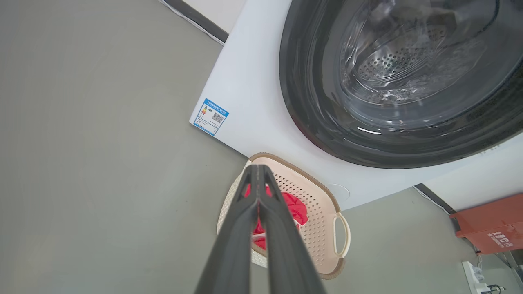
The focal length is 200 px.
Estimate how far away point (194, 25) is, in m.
0.821
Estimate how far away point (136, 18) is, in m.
0.672
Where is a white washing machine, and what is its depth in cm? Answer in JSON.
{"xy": [365, 88], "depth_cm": 42.8}
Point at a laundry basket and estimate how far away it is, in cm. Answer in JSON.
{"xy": [298, 184], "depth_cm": 52.0}
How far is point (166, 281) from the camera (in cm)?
36.2
